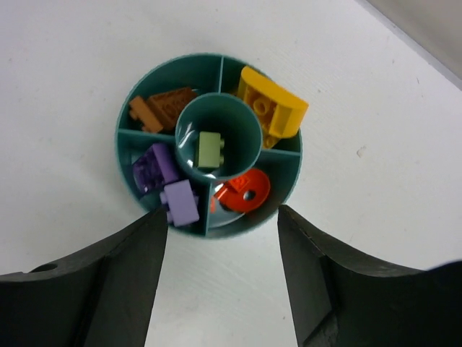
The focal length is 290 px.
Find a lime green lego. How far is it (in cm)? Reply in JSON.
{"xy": [211, 144], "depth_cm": 25.8}
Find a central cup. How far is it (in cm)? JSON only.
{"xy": [214, 112], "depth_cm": 23.0}
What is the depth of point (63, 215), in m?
0.280
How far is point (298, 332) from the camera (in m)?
0.105
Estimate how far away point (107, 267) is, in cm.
7.8
